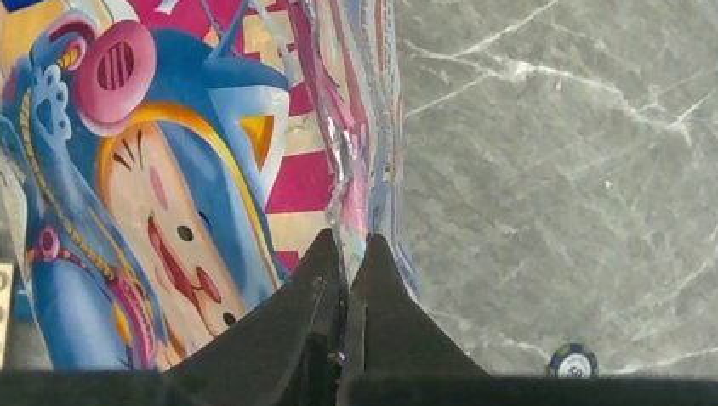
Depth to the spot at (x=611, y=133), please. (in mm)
502 mm.
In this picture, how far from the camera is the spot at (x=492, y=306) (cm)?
The depth is 48 cm.
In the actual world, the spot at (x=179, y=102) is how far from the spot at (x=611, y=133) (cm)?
The distance is about 38 cm.
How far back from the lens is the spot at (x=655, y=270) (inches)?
Looks like 21 in.
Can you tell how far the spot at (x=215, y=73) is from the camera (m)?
Around 0.18 m.
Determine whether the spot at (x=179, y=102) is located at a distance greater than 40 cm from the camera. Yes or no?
no
